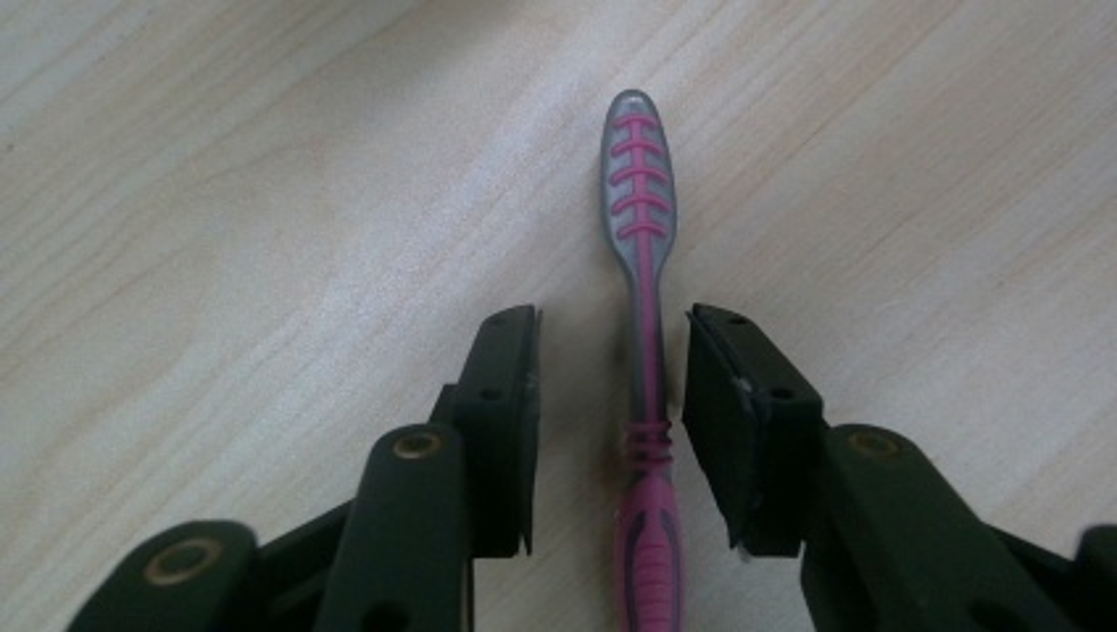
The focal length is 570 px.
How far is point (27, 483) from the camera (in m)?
0.110
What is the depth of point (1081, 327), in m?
0.120
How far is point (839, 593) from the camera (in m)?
0.065
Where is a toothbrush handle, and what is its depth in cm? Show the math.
Position in the image: (649, 551)
Opposite edges: (615, 547), (678, 547)
Apparent size = 678 - 615 = 63 px
True size: about 1.1 cm
Depth = focal length * true size / apparent size = 570 * 1.1 / 63 = 10.0 cm
